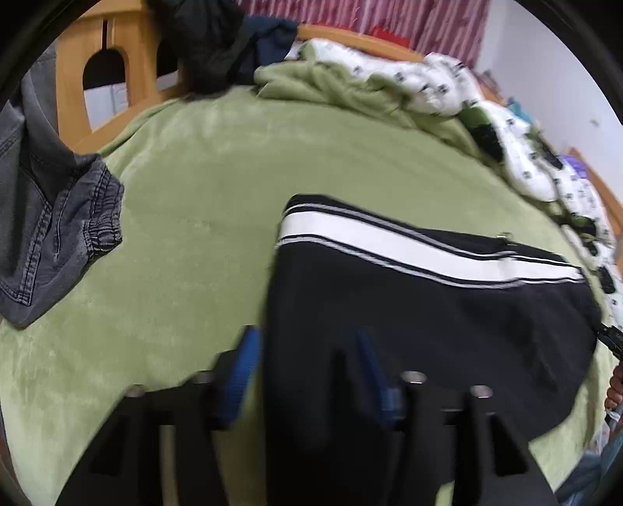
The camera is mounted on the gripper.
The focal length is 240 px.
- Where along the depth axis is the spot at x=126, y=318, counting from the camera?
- roughly 15.3 centimeters
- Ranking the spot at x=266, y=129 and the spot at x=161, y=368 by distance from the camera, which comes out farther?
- the spot at x=266, y=129
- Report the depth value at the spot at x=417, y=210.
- roughly 29.8 centimeters
